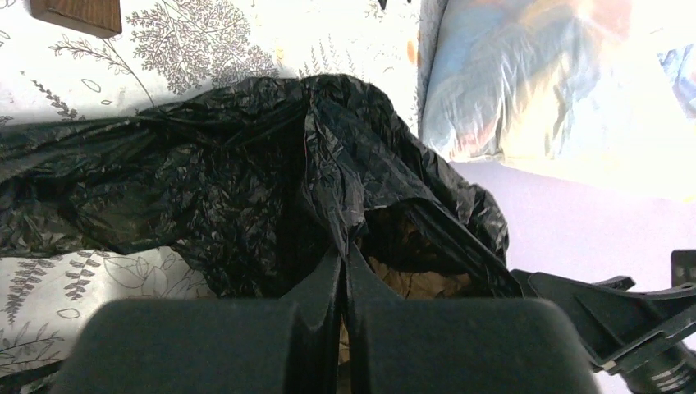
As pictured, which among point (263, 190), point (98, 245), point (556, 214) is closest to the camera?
point (98, 245)

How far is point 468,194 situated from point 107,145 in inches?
8.01

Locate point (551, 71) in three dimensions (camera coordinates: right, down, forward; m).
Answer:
(0.283, -0.180, 0.489)

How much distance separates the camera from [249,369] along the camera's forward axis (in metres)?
0.030

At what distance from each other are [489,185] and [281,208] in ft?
2.155

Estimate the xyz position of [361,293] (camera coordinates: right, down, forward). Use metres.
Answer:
(0.003, 0.023, 0.089)

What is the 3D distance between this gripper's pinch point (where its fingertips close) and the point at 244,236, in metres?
0.097

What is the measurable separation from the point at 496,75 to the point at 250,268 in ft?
1.534

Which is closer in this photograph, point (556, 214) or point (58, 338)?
point (58, 338)

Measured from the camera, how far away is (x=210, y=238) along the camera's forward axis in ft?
0.709

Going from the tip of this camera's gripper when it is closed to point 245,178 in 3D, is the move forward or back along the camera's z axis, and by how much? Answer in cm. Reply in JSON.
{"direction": "forward", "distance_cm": 7.6}

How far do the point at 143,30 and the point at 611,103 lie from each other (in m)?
0.552

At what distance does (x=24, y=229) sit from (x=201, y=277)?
0.313ft

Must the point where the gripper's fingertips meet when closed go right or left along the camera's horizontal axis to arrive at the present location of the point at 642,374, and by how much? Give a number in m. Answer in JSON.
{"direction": "right", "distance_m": 0.242}

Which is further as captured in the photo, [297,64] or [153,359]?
[297,64]

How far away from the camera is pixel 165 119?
0.193 meters

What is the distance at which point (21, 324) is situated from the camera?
14.8 cm

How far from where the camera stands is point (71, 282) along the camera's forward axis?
6.42 inches

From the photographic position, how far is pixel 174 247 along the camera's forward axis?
209mm

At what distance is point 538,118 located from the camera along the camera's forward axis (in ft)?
1.697

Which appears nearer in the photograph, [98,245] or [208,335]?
[208,335]

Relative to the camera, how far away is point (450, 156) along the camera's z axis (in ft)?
2.004

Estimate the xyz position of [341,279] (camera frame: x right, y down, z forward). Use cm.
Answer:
(-0.2, 2.4, 10.8)

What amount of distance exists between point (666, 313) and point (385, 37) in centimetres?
41.8

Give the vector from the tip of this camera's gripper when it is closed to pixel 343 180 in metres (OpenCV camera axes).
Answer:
(-0.001, -0.028, 0.014)

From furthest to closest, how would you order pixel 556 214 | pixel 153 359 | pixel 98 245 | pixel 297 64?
1. pixel 556 214
2. pixel 297 64
3. pixel 98 245
4. pixel 153 359

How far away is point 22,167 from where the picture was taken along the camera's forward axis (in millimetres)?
144
